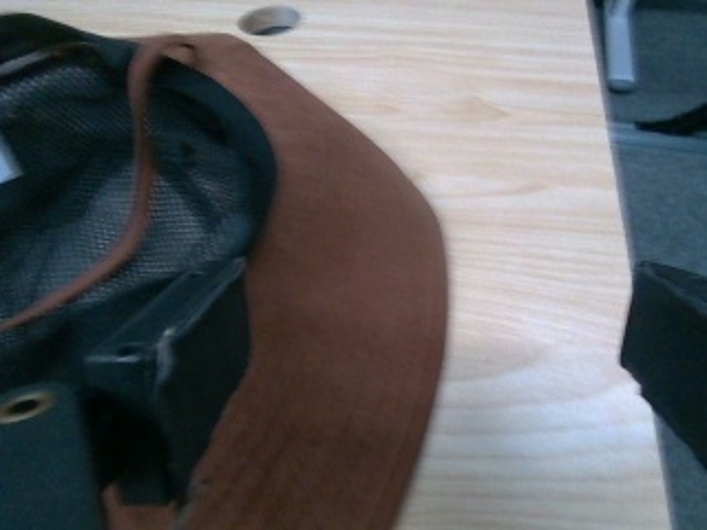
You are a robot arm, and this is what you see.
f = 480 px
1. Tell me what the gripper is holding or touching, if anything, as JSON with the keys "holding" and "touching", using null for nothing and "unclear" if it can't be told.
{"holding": null, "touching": "unclear"}
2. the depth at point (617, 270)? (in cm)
22.0cm
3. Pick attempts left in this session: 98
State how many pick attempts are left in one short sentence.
There are 98 pick attempts left.
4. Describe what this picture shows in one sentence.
A brown-brimmed hat with a dark mesh crown and a brown cord lies on a pale wood-grain table, with dark gripper fingers at the left and right of the view.
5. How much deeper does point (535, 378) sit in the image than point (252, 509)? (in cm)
3.5cm
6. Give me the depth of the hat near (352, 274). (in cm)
19.9cm
